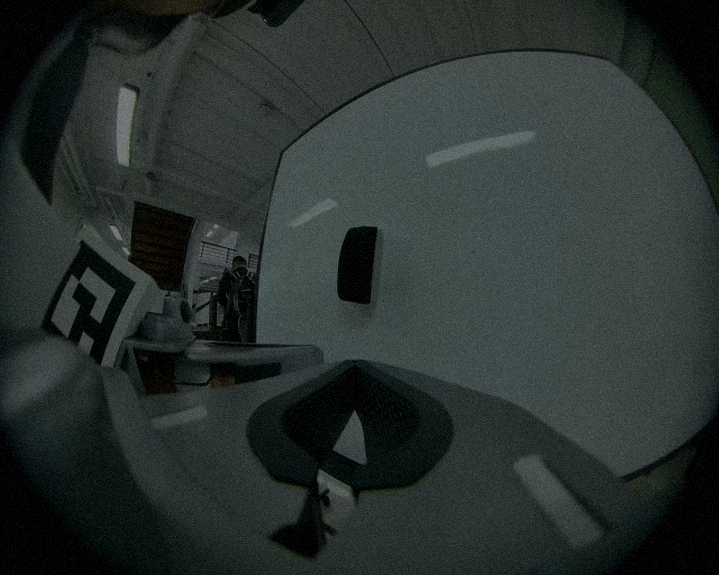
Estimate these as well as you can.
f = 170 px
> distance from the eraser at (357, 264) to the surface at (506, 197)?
212 mm
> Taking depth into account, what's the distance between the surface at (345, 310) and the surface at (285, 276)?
185 mm
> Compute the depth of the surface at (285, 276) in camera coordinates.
365 mm
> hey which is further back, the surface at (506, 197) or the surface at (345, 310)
The surface at (345, 310)
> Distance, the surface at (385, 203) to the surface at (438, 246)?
109 mm
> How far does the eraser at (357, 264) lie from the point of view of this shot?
231 mm
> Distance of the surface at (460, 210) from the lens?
188 mm
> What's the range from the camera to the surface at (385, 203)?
248 mm
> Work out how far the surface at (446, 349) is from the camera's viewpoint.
181 mm
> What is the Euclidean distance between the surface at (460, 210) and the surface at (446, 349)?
174 mm
